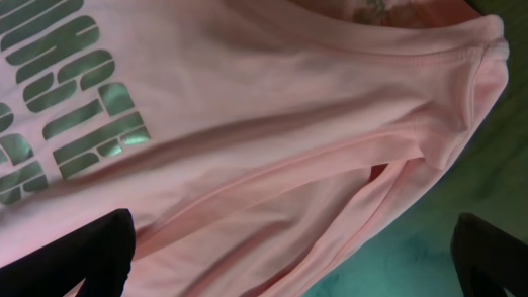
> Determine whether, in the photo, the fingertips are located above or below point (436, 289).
The fingertips appear above point (436, 289) in the photo.
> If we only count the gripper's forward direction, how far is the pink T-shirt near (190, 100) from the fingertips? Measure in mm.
Roughly 113 millimeters ahead of the tips.
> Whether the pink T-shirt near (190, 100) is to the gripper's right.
No.
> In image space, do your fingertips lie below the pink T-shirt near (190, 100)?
Yes.
